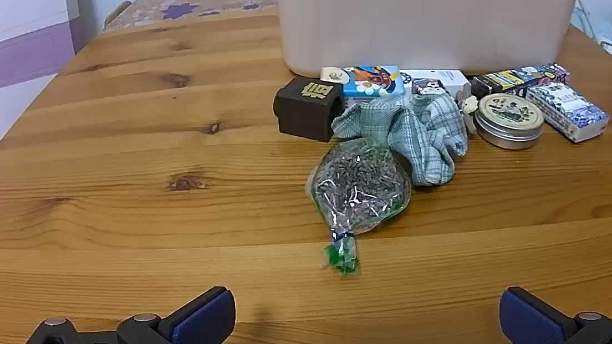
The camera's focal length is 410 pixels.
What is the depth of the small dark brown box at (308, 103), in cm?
29.7
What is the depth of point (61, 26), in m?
0.54
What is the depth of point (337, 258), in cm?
20.3
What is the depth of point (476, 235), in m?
0.23
